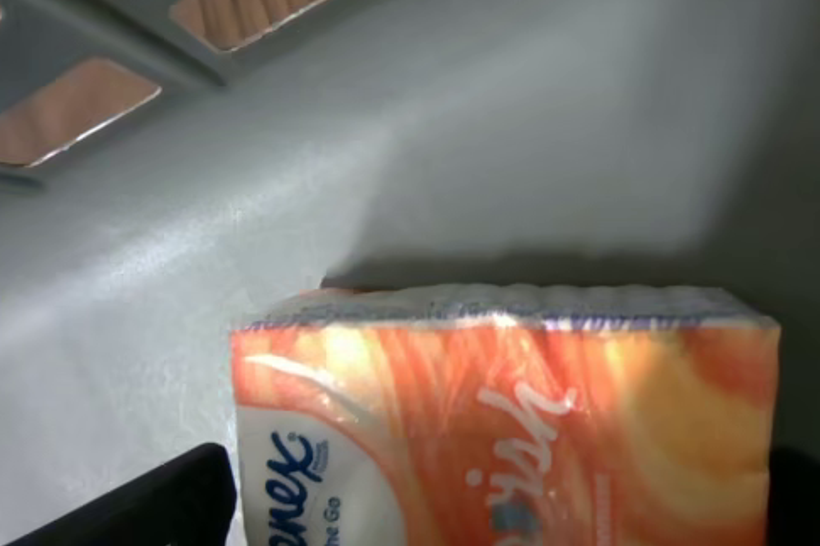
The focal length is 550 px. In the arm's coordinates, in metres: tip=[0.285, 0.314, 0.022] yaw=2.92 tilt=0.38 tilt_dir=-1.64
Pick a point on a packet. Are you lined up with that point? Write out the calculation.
Packet: at (506, 435)
Where the gripper would land: (486, 477)
Gap right in the image ≈ 0.005 m
Gap up in the image ≈ 0.016 m
Image right, in the arm's axes = (cos(yaw), sin(yaw)) = (cos(2.92), sin(2.92)) = (-0.976, 0.220)
Image up, in the arm's axes = (-sin(yaw), cos(yaw)) = (-0.220, -0.976)
Move = gap right × image right + gap up × image up = 0.005 × (-0.976, 0.220) + 0.016 × (-0.220, -0.976) = (-0.008, -0.015) m
New position = tip + move = (0.285, 0.314) + (-0.008, -0.015) = (0.277, 0.299) m
Length of the move = √((-0.008)² + (-0.015)²) = 0.017 m
Lined up (within 0.02 m)? 0.017 < 0.02, so yes
